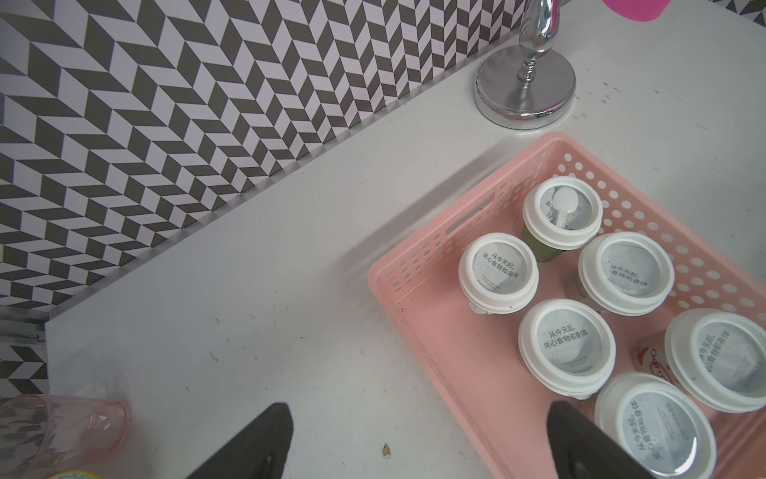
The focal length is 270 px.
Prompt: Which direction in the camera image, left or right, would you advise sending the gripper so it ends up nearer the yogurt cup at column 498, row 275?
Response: Right.

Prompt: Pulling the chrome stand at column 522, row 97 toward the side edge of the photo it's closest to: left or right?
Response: Right.

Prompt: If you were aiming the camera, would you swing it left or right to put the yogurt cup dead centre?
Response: Right.

